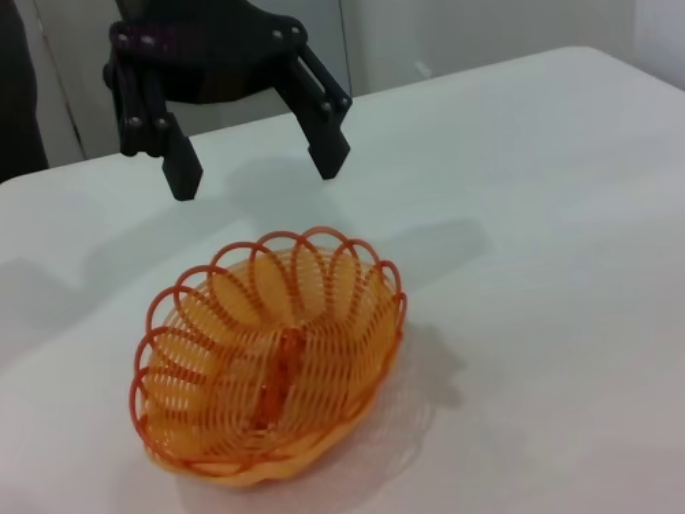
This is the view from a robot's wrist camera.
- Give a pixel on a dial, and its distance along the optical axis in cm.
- not in frame
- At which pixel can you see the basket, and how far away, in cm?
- (x=332, y=410), 41.8cm
